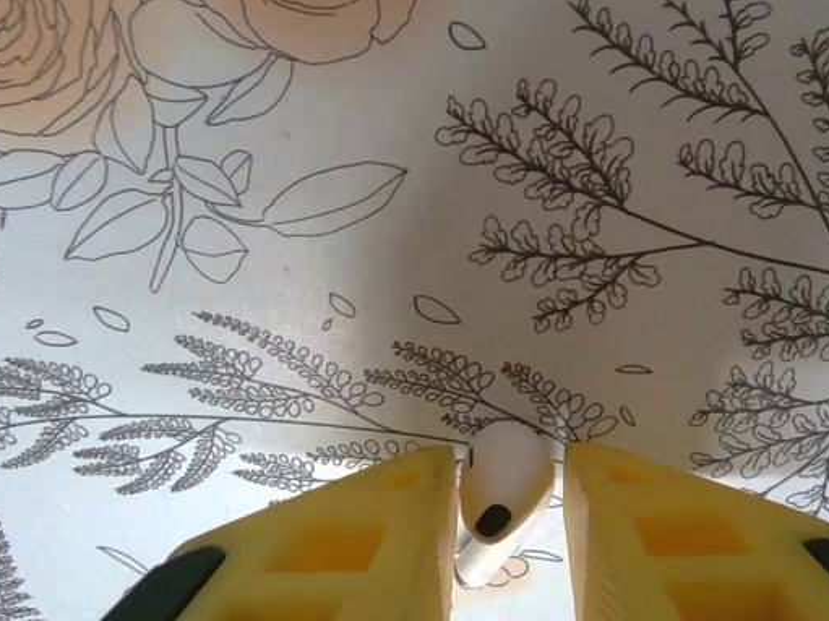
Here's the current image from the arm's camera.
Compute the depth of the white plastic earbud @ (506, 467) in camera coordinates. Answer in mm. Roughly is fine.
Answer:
92 millimeters
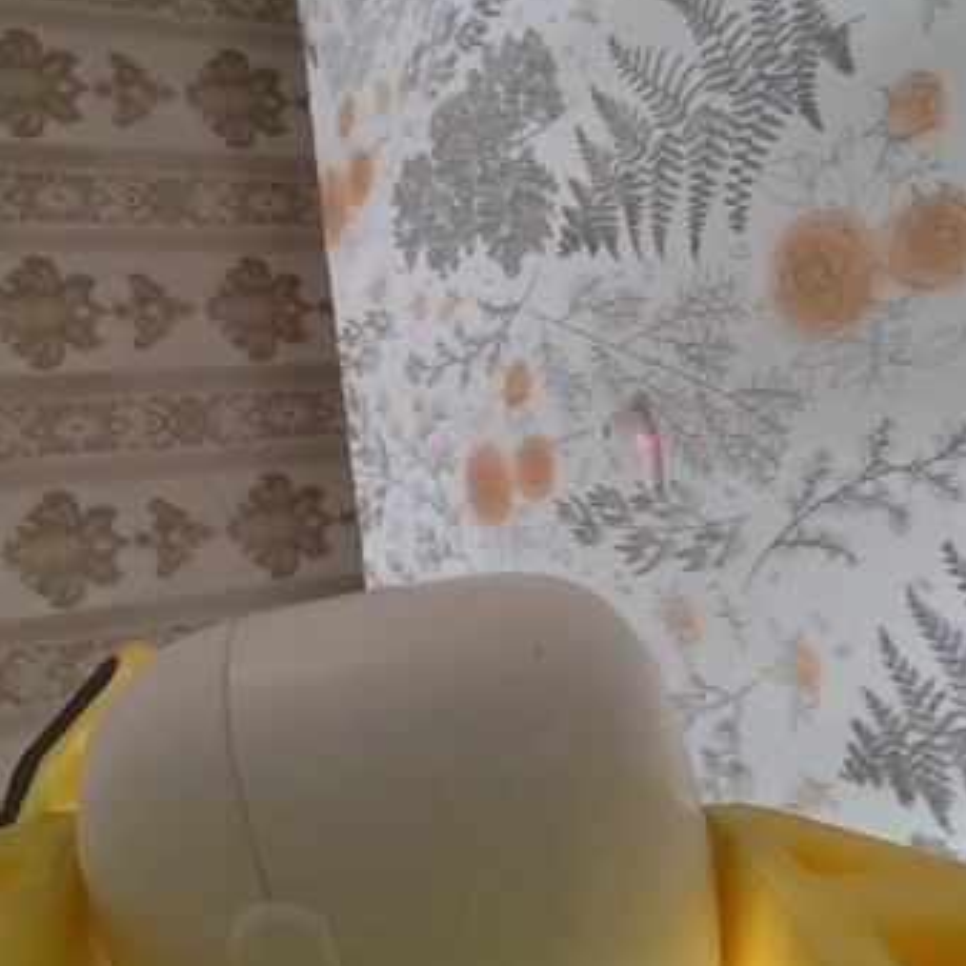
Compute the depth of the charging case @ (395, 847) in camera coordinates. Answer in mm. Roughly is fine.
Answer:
84 millimeters
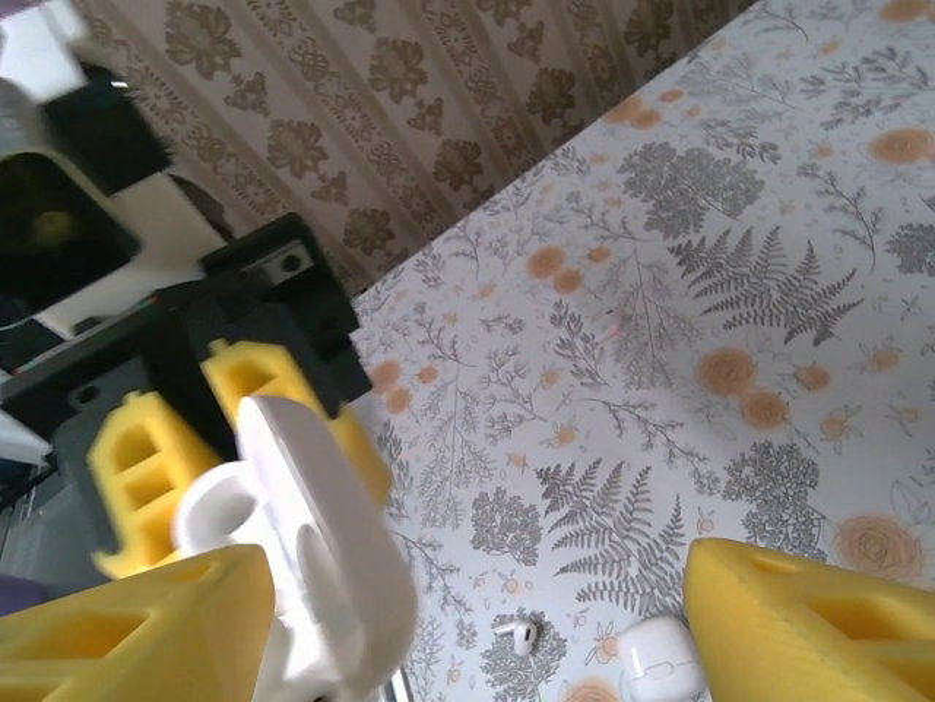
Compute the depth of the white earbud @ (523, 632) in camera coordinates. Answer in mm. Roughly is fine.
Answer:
380 millimeters
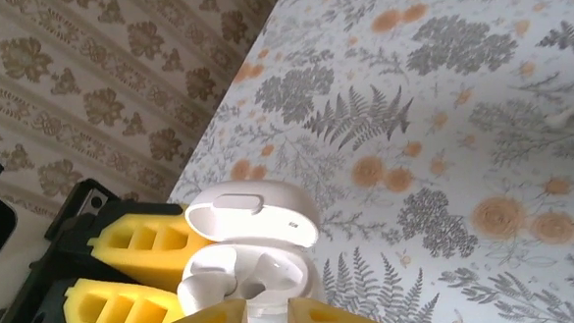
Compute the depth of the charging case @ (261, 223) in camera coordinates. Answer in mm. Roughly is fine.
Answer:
115 millimeters
